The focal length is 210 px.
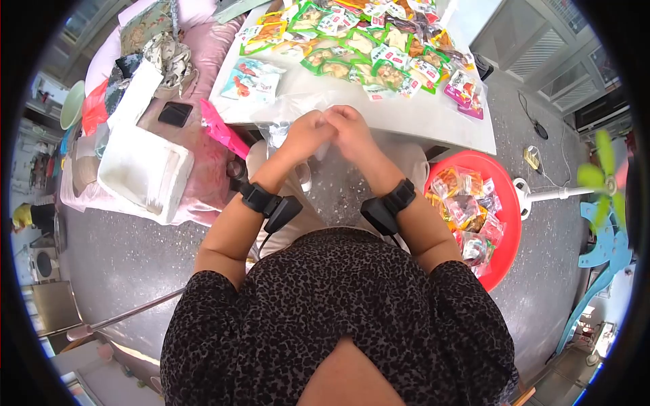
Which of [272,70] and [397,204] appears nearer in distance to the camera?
[397,204]

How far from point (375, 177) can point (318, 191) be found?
57.9cm

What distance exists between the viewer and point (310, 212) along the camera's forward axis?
49.8cm

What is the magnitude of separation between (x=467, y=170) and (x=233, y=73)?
0.98 metres

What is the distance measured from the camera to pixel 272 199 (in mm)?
316

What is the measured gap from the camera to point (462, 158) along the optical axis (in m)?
0.78

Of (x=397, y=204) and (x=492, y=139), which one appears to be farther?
(x=492, y=139)

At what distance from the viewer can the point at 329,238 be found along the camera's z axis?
13.90 inches

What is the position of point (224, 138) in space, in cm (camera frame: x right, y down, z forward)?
(-25.2, -16.1, 45.2)

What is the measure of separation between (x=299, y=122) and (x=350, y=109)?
0.09m

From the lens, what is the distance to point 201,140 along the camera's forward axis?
514 mm

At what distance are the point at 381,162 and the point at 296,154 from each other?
0.13m

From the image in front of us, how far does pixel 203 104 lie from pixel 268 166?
0.35 meters

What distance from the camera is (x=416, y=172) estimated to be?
43.8cm

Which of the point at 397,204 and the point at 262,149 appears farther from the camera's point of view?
the point at 262,149

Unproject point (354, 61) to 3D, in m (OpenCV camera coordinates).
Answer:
(0.069, -0.349, 0.417)

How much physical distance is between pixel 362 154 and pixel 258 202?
17.7 cm

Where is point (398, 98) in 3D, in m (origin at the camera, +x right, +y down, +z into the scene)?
(0.172, -0.249, 0.426)

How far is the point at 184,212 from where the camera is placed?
1.626ft

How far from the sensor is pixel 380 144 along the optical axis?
1.517ft

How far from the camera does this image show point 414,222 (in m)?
0.31
